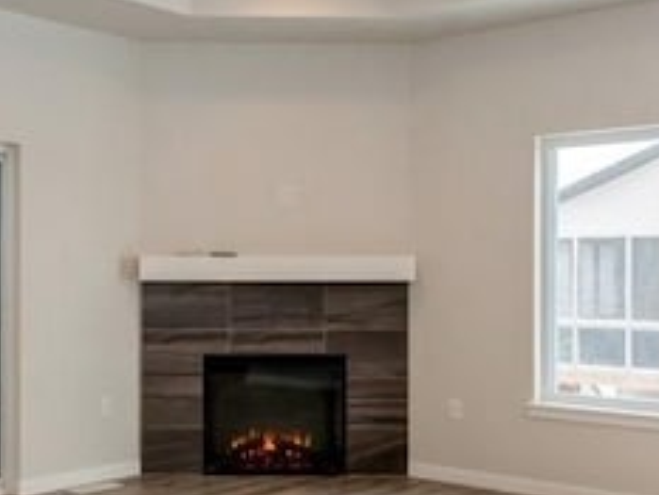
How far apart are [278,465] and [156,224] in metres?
1.74

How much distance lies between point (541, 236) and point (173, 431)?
2.55 m

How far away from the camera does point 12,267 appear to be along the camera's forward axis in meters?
5.84

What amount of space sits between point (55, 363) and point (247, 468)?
147 cm

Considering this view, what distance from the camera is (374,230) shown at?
22.3 ft

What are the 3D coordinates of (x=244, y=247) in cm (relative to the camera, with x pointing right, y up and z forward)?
(-56, 0, 667)

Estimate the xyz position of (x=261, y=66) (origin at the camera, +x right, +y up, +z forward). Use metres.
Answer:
(-0.45, 1.16, 6.71)

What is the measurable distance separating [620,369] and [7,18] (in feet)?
13.1

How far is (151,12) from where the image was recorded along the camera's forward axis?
584 cm

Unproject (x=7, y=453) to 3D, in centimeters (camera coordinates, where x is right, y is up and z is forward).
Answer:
(-187, -120, 582)

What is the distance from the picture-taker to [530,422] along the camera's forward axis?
6.37 m

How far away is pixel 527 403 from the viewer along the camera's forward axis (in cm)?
639

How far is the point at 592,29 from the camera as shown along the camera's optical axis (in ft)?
20.4

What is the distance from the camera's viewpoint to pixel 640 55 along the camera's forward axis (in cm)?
605

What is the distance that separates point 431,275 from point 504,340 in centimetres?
62

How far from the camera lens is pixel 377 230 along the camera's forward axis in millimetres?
6811

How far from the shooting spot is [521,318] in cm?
642

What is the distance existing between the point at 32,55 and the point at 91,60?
0.46 meters
